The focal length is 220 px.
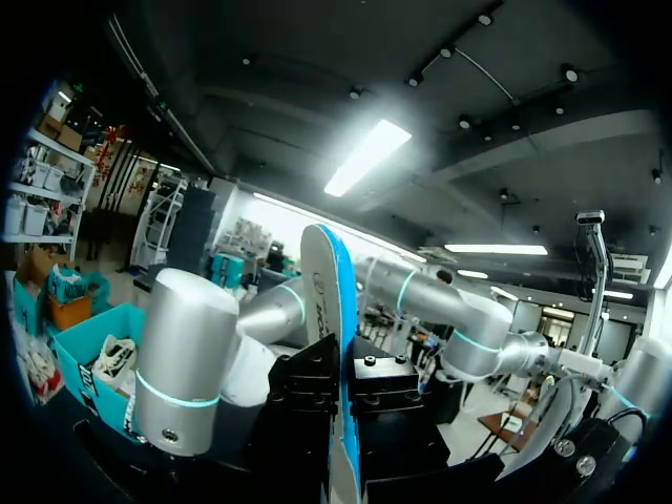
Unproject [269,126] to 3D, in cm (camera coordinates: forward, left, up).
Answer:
(274.0, 107.4, 193.8)

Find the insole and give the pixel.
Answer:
[327,314]

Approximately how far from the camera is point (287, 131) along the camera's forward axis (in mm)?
2790

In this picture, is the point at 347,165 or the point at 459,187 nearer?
the point at 347,165

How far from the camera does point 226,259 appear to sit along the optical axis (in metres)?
1.864

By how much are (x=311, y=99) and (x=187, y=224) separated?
75.03 inches

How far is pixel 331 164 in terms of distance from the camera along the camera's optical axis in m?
3.357

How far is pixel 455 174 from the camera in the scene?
88.19 inches

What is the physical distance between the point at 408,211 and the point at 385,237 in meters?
0.818

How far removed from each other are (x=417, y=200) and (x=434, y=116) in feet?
5.886

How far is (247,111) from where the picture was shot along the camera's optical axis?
2.463 meters

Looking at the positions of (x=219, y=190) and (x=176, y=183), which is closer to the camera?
(x=176, y=183)

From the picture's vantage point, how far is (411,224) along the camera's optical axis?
4.678 meters

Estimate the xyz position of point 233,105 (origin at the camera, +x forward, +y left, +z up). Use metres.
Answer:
(2.344, 1.555, 2.183)

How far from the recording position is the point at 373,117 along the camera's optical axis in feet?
6.968

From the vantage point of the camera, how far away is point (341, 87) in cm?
181.0

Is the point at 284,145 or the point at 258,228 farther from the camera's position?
the point at 258,228

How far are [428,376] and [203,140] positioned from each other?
4.805 m
